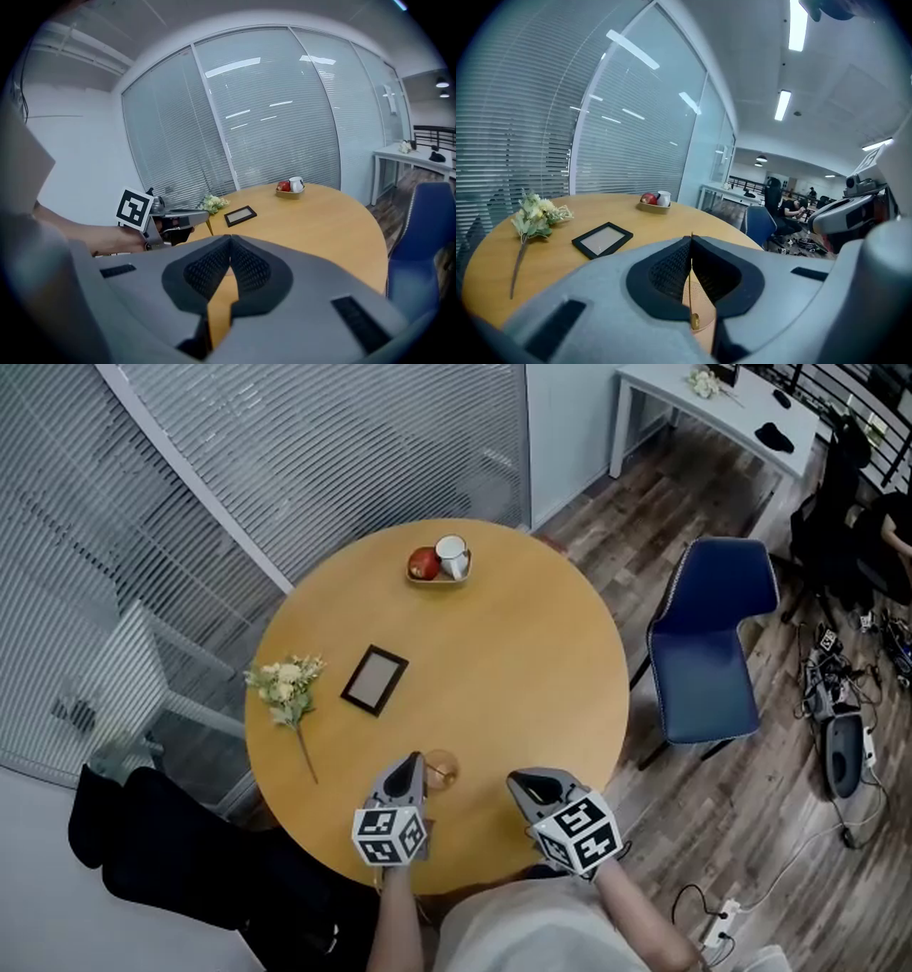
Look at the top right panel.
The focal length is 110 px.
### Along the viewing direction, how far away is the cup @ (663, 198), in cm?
56.9

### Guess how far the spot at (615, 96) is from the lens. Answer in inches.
20.6

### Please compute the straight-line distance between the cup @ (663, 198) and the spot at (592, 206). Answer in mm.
351

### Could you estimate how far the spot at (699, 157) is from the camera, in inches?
65.3

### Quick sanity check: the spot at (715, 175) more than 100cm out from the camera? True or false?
true

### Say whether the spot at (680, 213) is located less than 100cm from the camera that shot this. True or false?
true

